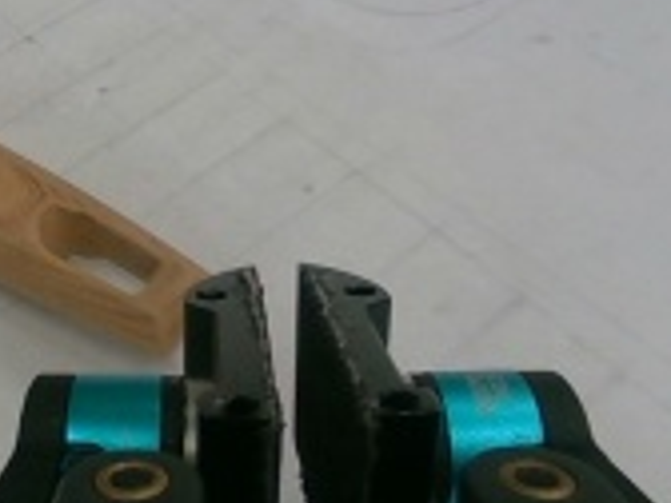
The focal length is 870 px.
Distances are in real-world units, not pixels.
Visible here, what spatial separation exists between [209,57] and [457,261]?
71 millimetres

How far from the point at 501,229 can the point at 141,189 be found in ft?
0.220

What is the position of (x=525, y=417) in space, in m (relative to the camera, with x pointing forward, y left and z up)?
(0.084, -0.017, -0.016)

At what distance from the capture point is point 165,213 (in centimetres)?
16.2

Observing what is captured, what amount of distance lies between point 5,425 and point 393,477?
8.1 centimetres

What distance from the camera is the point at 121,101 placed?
0.179 meters

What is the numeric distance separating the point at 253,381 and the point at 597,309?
9.0cm

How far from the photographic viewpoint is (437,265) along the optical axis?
6.24 inches

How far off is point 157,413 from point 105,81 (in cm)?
11.9

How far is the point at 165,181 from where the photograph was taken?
167 millimetres

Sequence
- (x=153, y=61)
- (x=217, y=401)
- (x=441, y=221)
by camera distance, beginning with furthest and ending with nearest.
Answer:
(x=153, y=61), (x=441, y=221), (x=217, y=401)

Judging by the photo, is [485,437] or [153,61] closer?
[485,437]

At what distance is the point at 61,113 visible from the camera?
177 millimetres

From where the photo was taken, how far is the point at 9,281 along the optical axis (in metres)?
0.137

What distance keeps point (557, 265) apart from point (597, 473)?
0.292ft

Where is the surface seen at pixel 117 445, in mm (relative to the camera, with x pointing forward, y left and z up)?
(78, 20, -18)

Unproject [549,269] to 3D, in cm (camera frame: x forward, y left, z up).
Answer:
(16.0, -3.6, -0.3)

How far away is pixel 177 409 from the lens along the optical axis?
81 mm

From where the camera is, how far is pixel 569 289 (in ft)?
0.515

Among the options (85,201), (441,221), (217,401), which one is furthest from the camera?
(441,221)

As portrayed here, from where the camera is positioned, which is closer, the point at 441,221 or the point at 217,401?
the point at 217,401

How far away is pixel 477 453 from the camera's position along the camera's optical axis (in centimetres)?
7.9
